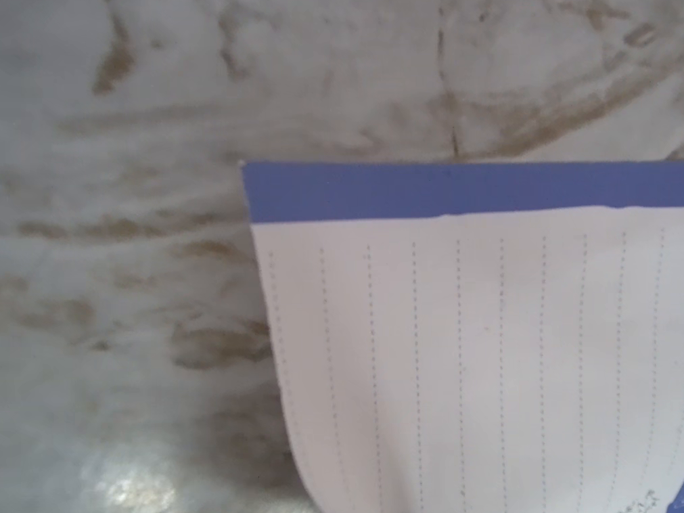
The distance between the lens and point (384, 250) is 9 centimeters.
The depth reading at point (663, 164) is 9 centimeters.
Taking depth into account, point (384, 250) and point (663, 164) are 6 centimeters apart.
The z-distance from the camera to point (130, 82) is 8 centimeters.
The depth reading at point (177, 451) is 9 centimeters.
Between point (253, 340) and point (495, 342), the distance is 5 centimeters.
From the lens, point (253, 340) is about 9 centimeters away.
